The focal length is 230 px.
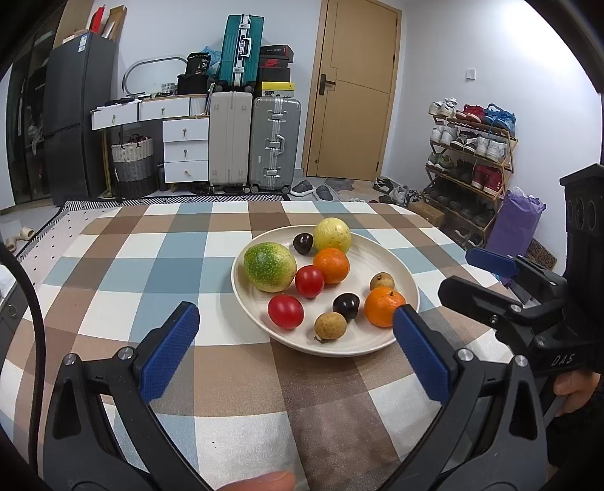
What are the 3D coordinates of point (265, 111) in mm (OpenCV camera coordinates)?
(-261, -1109, 1840)

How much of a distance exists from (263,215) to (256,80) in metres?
2.186

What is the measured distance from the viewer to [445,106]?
1.427 meters

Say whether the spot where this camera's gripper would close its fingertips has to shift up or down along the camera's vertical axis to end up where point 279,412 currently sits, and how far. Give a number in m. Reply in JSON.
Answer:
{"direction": "down", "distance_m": 0.107}

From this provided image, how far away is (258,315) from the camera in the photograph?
9.22 inches

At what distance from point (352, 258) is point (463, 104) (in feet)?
7.756

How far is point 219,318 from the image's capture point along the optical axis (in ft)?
0.753

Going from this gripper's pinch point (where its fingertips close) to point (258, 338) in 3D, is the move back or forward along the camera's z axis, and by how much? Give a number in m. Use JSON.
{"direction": "forward", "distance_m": 0.085}

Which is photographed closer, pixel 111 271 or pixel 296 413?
pixel 296 413

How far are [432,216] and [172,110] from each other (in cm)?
237.9

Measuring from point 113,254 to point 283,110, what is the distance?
77.16 inches

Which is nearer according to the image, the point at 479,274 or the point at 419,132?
the point at 479,274

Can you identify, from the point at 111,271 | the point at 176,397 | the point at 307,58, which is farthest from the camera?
the point at 307,58

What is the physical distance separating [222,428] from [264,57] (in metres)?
2.644

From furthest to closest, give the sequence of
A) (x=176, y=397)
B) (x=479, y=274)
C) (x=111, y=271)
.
(x=479, y=274)
(x=111, y=271)
(x=176, y=397)

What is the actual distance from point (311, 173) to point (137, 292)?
2.766 metres

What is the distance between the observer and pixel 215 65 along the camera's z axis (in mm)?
1862

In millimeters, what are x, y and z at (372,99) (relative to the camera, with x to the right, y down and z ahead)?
(978, -1746, 2462)

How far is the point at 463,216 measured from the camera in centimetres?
146.2

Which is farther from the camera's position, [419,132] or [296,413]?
[419,132]

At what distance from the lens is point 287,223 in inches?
17.31

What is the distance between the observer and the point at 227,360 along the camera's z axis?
186 mm

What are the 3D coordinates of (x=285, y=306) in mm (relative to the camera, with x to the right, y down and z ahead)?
(-9, 66, 213)

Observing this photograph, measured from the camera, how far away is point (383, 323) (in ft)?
0.744

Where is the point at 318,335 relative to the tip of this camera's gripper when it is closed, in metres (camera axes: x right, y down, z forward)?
(0.023, 0.063, 0.084)

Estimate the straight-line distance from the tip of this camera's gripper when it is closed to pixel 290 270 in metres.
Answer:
0.120

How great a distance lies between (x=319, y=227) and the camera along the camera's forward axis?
329 millimetres
